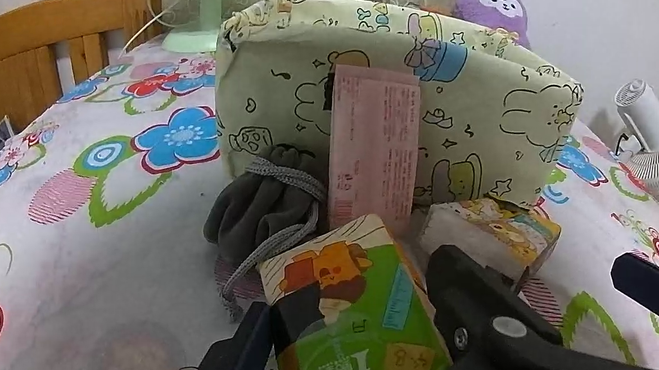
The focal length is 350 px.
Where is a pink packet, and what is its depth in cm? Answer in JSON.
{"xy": [376, 142], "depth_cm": 15.1}
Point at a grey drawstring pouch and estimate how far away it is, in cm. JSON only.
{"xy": [266, 199], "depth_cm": 14.7}
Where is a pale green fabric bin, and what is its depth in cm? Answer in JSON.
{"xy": [491, 120], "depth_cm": 16.4}
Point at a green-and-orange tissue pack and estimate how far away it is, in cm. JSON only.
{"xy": [356, 328], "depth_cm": 10.2}
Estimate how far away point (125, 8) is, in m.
0.45
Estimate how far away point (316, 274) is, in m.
0.12
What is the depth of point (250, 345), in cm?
8.9
